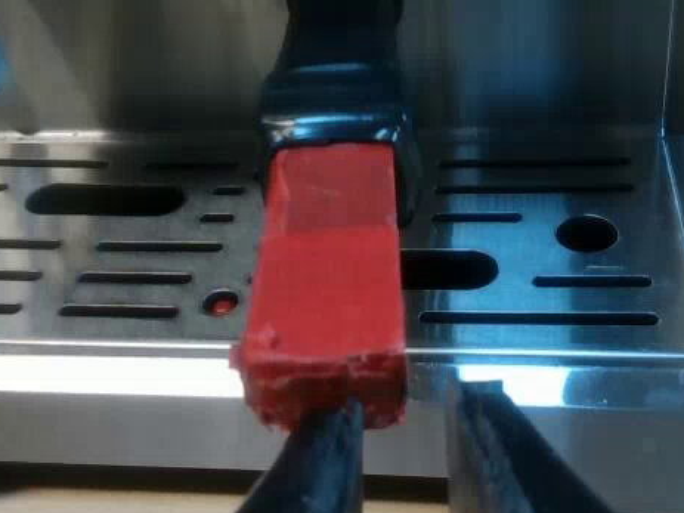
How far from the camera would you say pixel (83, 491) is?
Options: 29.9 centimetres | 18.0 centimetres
29.9 centimetres

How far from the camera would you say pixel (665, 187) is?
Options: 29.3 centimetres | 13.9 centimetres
29.3 centimetres

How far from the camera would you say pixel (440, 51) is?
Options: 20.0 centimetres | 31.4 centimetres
31.4 centimetres

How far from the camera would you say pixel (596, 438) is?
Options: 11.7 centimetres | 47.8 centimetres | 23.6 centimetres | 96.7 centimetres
23.6 centimetres

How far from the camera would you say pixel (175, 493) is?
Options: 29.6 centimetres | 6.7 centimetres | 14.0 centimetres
29.6 centimetres

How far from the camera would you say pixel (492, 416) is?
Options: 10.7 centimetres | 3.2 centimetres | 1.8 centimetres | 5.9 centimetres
10.7 centimetres

